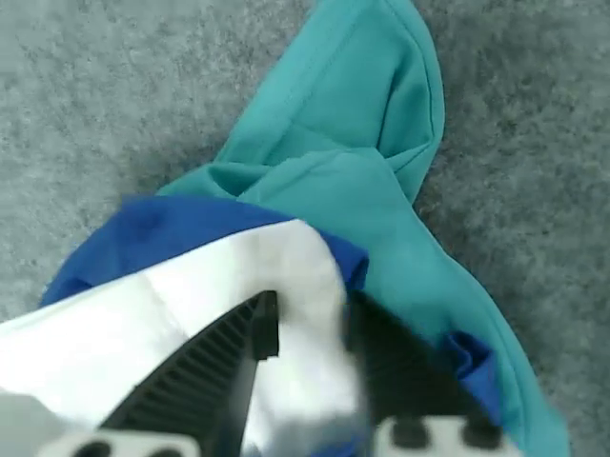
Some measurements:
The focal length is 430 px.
### Depth reading at the spot at pixel 462,214?
(a) 0.057 m (b) 0.102 m (c) 0.185 m (d) 0.031 m
(c) 0.185 m

### Depth reading at the spot at pixel 387,15?
(a) 0.164 m (b) 0.098 m (c) 0.035 m (d) 0.059 m
(a) 0.164 m

### Depth reading at the spot at pixel 521,89?
(a) 0.291 m (b) 0.173 m
(b) 0.173 m

